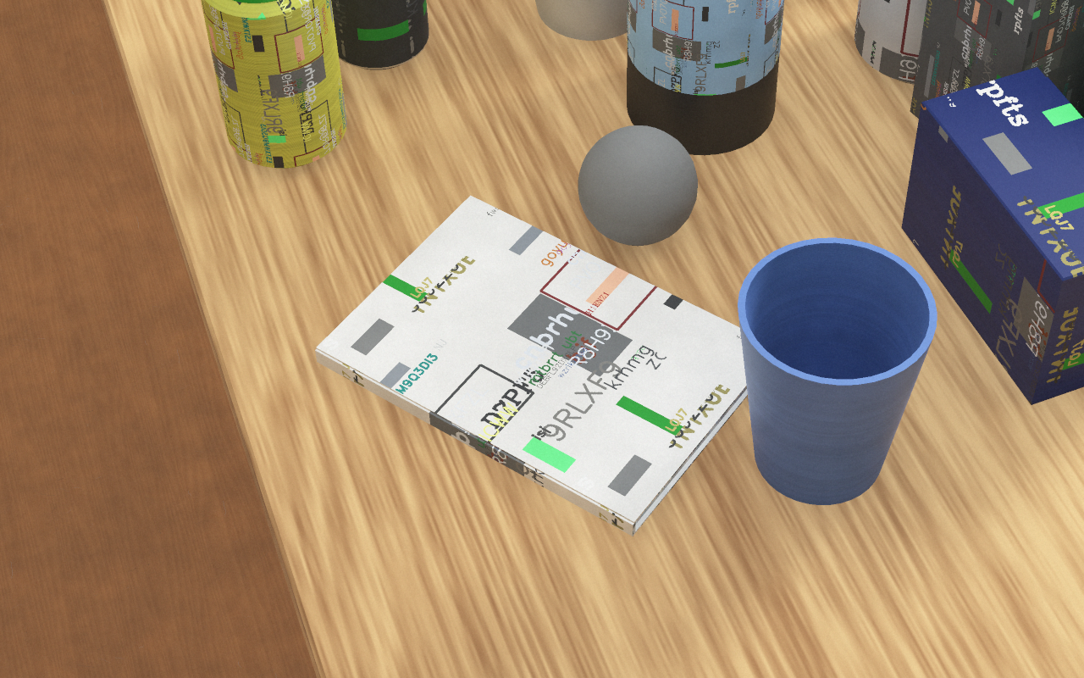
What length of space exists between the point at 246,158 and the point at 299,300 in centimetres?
9.5

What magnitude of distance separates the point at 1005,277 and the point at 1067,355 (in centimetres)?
4.3

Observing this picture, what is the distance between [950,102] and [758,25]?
0.338ft

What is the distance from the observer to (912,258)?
37.37 inches

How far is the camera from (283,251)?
96.2cm

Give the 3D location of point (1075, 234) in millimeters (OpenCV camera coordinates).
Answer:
(225, -44, 843)

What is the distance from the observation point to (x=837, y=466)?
32.62 inches

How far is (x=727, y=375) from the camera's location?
2.927 ft

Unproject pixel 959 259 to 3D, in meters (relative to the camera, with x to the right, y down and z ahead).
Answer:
(0.191, -0.036, 0.912)

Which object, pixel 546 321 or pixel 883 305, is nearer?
pixel 883 305

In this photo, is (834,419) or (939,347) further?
(939,347)

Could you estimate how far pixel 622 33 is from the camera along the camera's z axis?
3.478 feet

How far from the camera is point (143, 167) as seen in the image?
232.1cm

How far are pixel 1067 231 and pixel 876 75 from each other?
218 mm

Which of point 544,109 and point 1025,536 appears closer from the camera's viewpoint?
point 1025,536

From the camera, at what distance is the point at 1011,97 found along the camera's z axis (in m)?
0.900

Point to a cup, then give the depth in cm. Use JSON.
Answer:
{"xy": [832, 336], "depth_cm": 86.0}

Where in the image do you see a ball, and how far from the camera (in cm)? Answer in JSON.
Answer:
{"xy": [638, 186], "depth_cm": 91.7}

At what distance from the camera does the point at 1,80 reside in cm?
242.8
